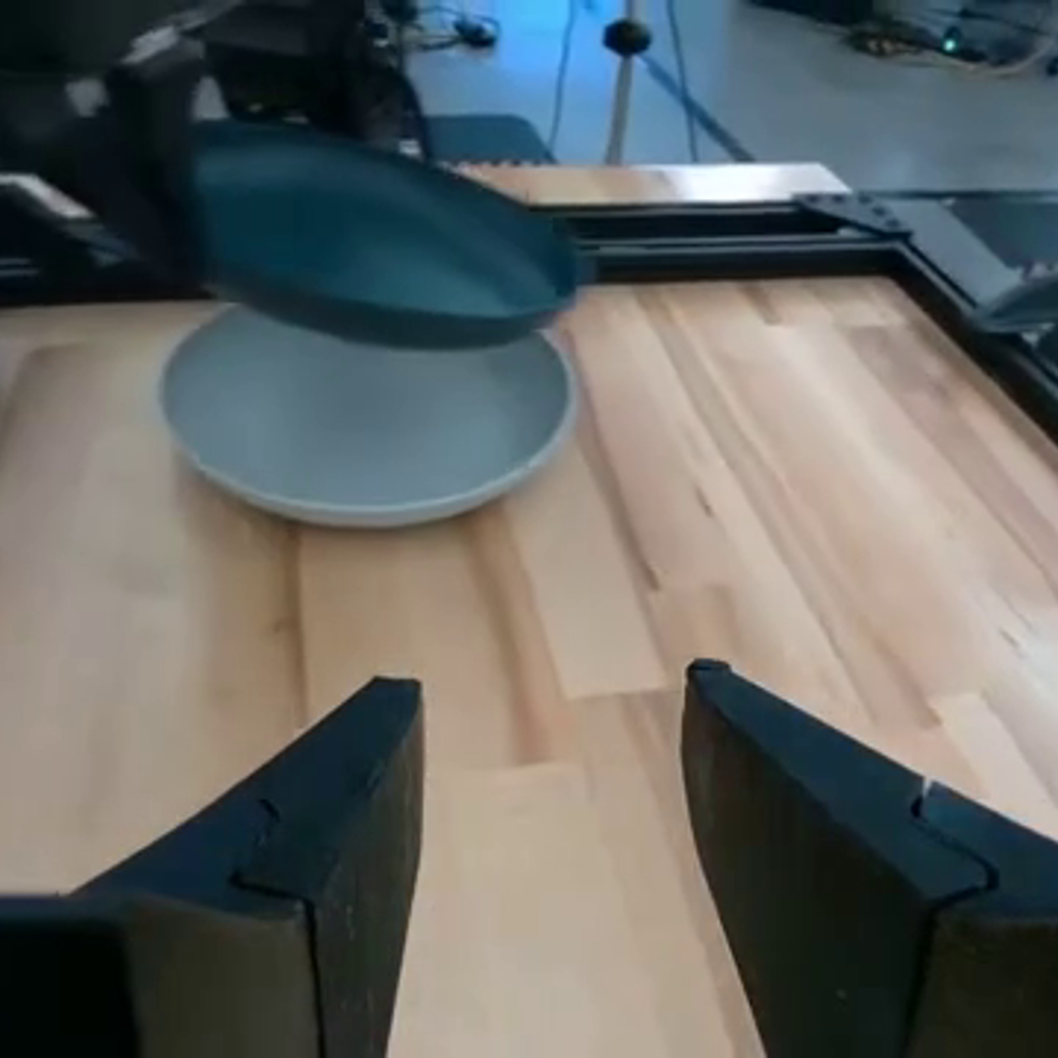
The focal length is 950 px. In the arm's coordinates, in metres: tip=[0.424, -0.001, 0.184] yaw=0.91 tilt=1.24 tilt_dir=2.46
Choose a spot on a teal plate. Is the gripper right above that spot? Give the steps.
Teal plate: at (380, 251)
Going straight down, the gripper lands: below the image
Error right in the image ~ -0.049 m
Error up in the image ~ 0.334 m
Image right, in the arm's axes = (cos(yaw), sin(yaw)) = (cos(0.91), sin(0.91)) = (0.614, 0.790)
Image up, in the arm's axes = (-sin(yaw), cos(yaw)) = (-0.790, 0.614)
Move = error right * image right + error up * image up = -0.049 * (0.614, 0.790) + 0.334 * (-0.790, 0.614) = (-0.294, 0.166) m
Goal = tip + move = (0.424, -0.001) + (-0.294, 0.166) = (0.130, 0.165) m
Length of the move = sqrt((-0.294)**2 + 0.166**2) = 0.338 m
Lined up (within 0.02 m)? 0.338 >= 0.02, so no
